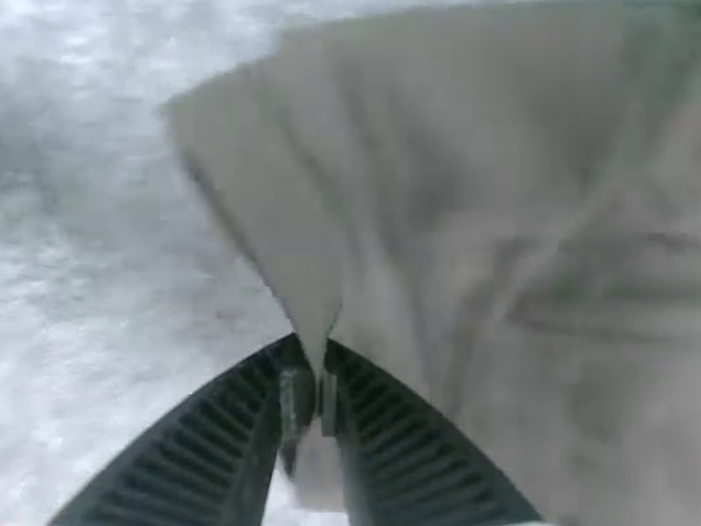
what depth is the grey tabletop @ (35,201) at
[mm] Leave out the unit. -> 146
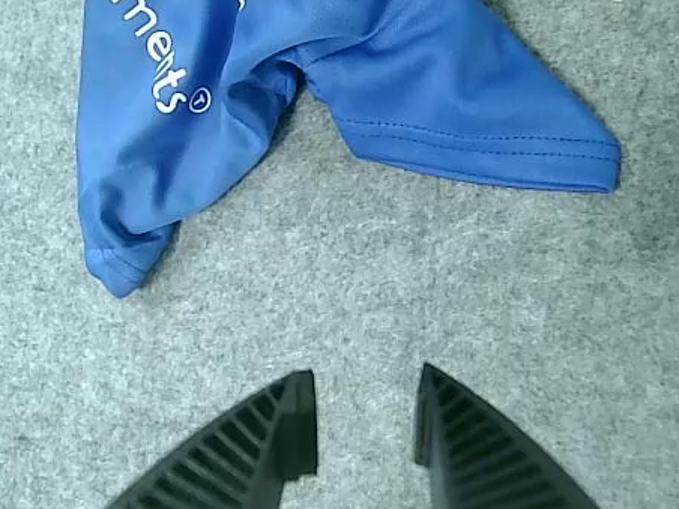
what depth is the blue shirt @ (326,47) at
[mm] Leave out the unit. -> 258
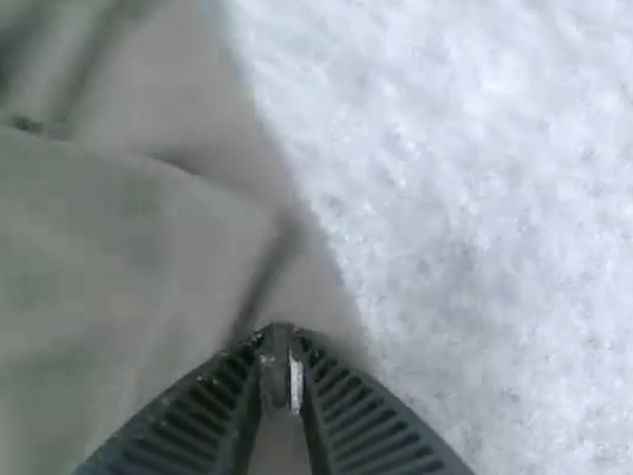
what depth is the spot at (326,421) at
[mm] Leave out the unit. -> 98
